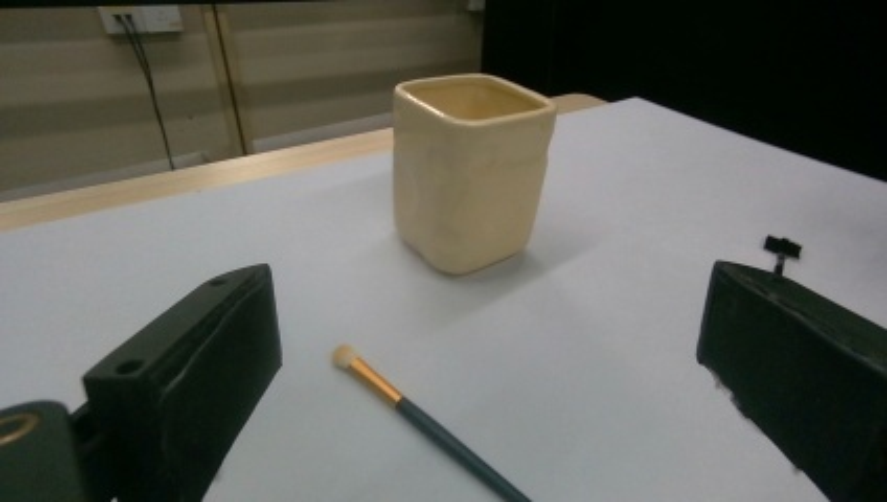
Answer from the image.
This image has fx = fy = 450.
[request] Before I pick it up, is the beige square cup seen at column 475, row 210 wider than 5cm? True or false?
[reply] true
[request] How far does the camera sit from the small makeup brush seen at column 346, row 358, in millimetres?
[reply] 240mm
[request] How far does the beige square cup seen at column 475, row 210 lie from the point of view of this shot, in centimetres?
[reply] 26.8cm
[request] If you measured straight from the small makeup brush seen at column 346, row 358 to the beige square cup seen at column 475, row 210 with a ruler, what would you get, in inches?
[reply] 4.4in
